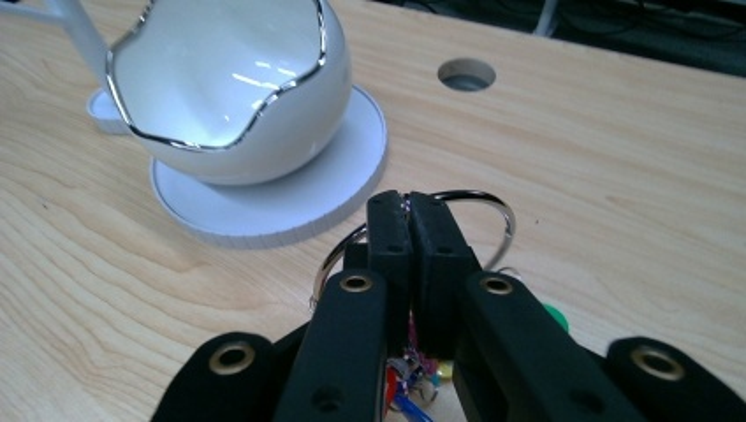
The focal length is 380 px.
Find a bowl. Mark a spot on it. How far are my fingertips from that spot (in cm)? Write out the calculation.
Where the fingertips would meet: at (402, 233), depth ≈ 11.2 cm
Bowl: at (229, 78), depth ≈ 25.8 cm
Ahead = object depth - fingertip depth = 25.8 - 11.2 = 14.6 cm
Right of the fingertips ≈ -10.5 cm
Down from the fingertips ≈ -9.6 cm
Distance = √(ahead² + right² + down²) = √(14.6² + (-10.5)² + (-9.6)²) = 20.4 cm
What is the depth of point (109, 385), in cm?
19.3
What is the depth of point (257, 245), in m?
0.232
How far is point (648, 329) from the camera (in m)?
0.194
